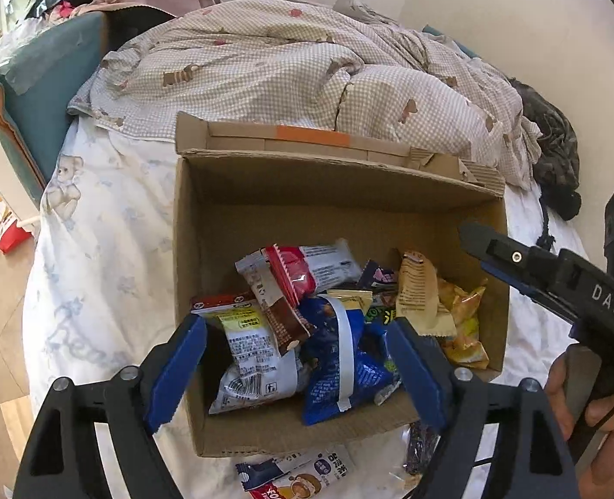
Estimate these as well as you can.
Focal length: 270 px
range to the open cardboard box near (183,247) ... 14 cm
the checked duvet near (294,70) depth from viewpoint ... 36 cm
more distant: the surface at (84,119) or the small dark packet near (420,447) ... The surface at (84,119)
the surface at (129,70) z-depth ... 37 cm
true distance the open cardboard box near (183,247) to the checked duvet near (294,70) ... 37 cm
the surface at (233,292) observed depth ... 22 cm
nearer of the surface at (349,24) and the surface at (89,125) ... The surface at (89,125)
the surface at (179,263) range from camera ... 13 cm
